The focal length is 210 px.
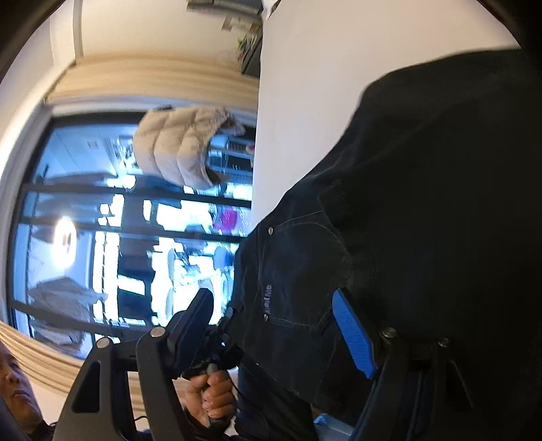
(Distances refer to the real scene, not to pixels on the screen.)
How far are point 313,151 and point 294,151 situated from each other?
0.068 metres

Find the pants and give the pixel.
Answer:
(423, 210)

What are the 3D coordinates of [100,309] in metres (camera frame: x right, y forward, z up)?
(-2.092, 1.786, -0.939)

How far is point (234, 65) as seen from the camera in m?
1.460

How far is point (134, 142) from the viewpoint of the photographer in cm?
100.2

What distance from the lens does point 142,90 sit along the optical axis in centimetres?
112.2

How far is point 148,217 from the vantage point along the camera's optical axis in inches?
93.41

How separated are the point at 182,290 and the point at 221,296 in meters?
0.545

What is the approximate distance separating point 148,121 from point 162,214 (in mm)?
1807

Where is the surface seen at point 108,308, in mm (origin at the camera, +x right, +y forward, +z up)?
(-2105, 1965, -990)

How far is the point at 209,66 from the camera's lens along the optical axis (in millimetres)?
1332

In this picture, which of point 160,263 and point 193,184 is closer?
point 193,184

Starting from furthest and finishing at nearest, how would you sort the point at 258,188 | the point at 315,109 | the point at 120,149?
the point at 120,149 > the point at 258,188 > the point at 315,109

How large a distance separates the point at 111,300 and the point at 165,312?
0.775m

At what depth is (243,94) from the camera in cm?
144.1

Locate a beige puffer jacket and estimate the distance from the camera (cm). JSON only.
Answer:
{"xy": [183, 146], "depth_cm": 103.5}

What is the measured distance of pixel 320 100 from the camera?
28.5 cm

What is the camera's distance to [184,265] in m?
2.549

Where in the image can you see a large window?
(119, 221)

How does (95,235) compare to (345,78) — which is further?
(95,235)
